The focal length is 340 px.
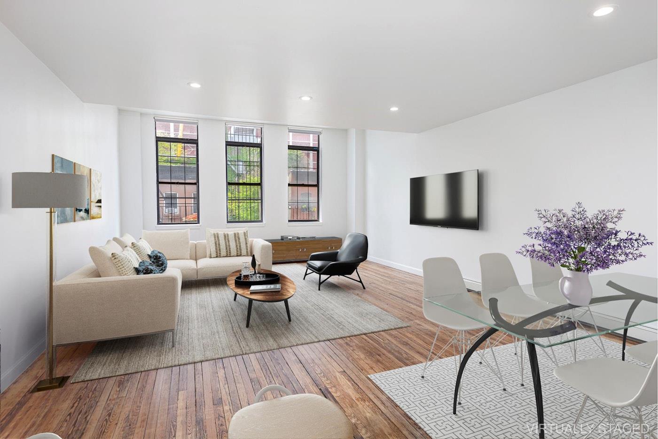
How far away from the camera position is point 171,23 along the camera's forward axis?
235 cm

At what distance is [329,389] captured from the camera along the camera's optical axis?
2357mm

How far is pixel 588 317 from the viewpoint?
190cm

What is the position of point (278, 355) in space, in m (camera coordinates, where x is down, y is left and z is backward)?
(1.17, 0.44, -2.89)

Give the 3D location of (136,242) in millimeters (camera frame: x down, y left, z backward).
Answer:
(303, 2485, -4344)

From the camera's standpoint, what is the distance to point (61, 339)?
2.65 m

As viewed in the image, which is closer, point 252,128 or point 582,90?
point 582,90

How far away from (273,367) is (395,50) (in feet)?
9.02

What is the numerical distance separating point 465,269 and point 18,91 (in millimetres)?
5351

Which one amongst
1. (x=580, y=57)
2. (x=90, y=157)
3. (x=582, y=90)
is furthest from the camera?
(x=90, y=157)

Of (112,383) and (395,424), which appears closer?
(395,424)

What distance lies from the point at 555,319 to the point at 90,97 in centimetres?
499

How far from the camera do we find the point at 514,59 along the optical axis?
2.94 m

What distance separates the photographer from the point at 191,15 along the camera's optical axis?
225 cm

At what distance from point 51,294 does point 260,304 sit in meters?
2.29

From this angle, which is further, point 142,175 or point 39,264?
point 142,175

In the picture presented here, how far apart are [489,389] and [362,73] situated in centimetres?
285

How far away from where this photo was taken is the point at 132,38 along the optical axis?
2.55m

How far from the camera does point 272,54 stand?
2840 millimetres

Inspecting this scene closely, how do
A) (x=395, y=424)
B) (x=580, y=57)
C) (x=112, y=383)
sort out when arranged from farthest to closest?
(x=580, y=57) > (x=112, y=383) > (x=395, y=424)

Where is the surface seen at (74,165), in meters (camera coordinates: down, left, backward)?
(-0.59, 2.77, -3.66)

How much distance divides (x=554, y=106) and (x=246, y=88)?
3.44m

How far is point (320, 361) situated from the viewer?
2.78 metres
